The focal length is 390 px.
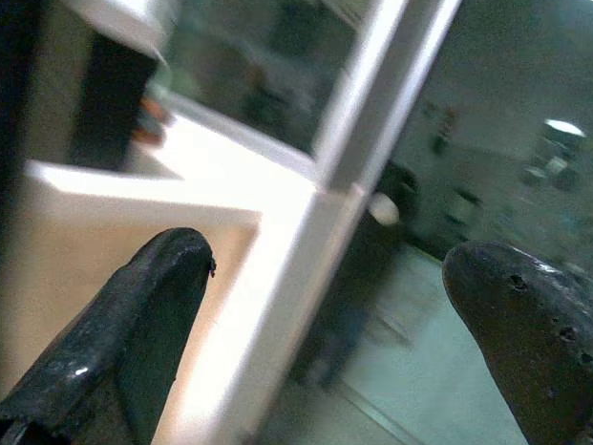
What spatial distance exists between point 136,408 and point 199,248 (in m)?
0.04

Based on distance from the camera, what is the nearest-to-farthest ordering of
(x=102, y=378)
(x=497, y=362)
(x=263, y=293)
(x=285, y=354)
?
(x=102, y=378) → (x=497, y=362) → (x=263, y=293) → (x=285, y=354)

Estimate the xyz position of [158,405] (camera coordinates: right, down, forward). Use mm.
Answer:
(-27, 35, 74)

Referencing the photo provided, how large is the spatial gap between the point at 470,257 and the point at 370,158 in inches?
28.37

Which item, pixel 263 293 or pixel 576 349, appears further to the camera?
pixel 263 293

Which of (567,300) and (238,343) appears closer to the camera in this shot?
(567,300)

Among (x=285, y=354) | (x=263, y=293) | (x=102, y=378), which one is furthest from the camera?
(x=285, y=354)

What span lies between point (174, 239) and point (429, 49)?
32.84 inches

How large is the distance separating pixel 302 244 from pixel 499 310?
1.990ft

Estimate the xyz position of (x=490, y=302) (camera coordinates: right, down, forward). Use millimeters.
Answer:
(41, 17, 80)

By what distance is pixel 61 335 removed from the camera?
6.1 cm

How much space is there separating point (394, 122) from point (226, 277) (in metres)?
0.46

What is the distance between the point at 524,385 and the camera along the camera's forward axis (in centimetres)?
7.3

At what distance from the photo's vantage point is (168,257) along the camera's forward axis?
79 millimetres

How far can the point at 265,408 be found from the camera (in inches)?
34.65

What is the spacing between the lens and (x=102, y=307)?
64 mm

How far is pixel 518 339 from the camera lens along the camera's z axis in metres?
0.07

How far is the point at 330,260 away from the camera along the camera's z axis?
79.2cm

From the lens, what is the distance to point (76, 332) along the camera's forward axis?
60 millimetres

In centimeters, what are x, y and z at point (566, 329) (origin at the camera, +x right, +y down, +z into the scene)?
(4.4, 1.8, 6.2)

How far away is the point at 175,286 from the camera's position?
0.258 feet

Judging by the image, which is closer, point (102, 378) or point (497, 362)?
point (102, 378)

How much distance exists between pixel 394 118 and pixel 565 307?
0.78 metres
